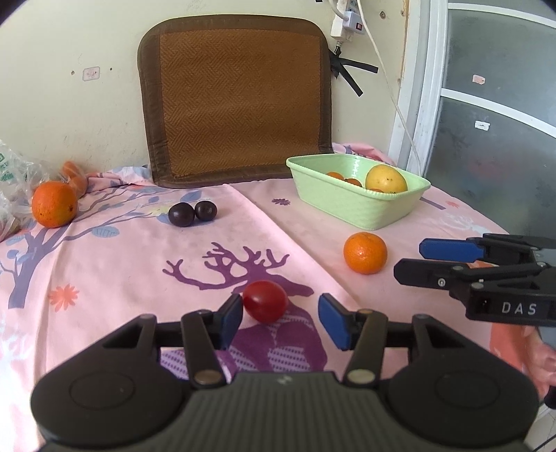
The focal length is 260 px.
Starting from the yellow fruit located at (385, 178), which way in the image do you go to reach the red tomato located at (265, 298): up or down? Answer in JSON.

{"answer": "down"}

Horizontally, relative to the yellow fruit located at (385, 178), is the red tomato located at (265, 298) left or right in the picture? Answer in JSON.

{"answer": "left"}

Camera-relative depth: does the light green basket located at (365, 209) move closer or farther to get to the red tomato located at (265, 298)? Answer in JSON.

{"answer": "closer"}

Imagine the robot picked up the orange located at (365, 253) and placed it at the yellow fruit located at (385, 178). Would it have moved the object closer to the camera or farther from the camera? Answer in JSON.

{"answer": "farther"}

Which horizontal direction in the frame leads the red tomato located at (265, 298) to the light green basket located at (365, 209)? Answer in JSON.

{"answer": "right"}

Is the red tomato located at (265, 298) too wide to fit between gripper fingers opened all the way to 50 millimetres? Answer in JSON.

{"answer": false}

